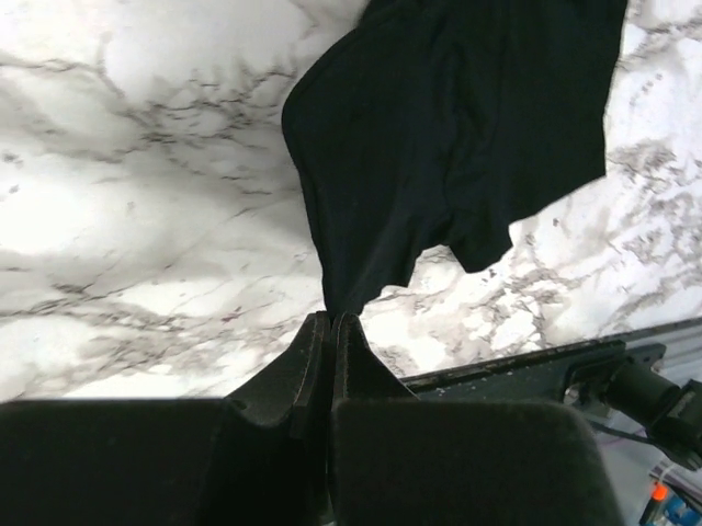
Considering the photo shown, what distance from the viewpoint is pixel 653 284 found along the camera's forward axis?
513 mm

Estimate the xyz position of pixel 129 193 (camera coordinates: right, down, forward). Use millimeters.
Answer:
(-116, -39, 221)

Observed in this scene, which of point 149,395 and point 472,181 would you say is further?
point 472,181

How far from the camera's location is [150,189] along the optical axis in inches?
8.82

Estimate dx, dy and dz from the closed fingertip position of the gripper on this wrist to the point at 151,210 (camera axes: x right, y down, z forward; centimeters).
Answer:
(-10.1, -4.9, 7.9)

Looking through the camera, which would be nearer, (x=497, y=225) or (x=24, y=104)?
(x=24, y=104)

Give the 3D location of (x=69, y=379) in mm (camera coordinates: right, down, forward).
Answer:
(-162, 63, 241)

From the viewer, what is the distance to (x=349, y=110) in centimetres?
25.5

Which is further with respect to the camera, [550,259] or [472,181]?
[550,259]

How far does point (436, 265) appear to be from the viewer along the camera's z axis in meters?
0.338

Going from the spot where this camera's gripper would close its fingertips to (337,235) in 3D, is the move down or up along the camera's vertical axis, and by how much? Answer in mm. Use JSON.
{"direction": "up", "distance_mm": 40}

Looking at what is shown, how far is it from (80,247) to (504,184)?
28.7 cm

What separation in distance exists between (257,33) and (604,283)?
16.72 inches

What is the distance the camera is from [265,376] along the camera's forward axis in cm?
8.9

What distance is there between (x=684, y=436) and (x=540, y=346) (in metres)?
0.169

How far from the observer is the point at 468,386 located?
419 millimetres

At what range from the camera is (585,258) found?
16.85 inches

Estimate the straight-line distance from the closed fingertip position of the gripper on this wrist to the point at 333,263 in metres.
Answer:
0.125

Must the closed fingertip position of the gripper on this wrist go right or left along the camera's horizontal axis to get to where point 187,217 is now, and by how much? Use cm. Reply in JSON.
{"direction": "left", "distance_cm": 8.6}

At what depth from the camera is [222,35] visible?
0.213m

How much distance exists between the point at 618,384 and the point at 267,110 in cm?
51.6

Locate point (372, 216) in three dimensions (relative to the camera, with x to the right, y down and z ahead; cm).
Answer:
(1.1, -3.3, 27.8)

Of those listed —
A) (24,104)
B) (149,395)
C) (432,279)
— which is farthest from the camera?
(432,279)

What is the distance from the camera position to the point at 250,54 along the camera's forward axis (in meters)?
0.222

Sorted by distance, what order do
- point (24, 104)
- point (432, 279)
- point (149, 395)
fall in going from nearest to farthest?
1. point (24, 104)
2. point (149, 395)
3. point (432, 279)

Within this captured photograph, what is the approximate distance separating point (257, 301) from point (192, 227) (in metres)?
0.064

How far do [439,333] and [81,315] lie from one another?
26.3 centimetres
